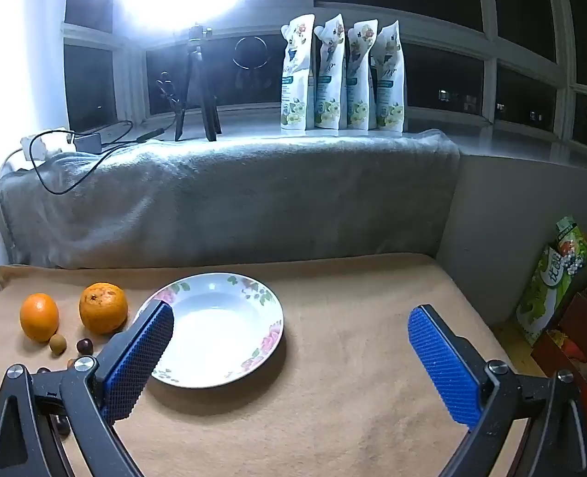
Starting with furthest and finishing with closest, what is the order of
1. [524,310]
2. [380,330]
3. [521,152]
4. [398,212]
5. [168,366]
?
[524,310]
[521,152]
[398,212]
[380,330]
[168,366]

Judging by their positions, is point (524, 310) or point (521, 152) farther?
point (524, 310)

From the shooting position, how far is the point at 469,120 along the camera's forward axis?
1.038m

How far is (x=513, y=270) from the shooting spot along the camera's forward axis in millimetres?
498

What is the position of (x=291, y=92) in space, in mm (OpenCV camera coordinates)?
(-3, -266, 470)

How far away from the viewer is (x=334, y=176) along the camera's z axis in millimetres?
364

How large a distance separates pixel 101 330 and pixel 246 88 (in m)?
1.012

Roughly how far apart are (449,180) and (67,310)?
0.616m

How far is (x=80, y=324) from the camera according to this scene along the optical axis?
1.009 feet

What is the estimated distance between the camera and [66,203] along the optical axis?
33.4 cm

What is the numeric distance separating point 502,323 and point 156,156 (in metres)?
0.856

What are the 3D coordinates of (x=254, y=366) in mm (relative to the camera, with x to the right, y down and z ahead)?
(-36, 121, 248)

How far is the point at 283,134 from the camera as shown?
0.501 meters

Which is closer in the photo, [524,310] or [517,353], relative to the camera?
[517,353]

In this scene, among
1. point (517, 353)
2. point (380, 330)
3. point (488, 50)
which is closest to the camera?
point (380, 330)

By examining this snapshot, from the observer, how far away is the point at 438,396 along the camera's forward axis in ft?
0.742

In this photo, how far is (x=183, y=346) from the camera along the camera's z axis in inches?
11.57

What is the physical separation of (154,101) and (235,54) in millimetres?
386

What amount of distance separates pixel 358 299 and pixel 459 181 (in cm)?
23.7

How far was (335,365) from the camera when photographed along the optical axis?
0.279m

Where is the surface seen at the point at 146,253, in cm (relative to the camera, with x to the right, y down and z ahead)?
(-21.4, 2.4, 37.7)

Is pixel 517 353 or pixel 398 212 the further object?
pixel 517 353

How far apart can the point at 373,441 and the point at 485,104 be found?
1.426 m
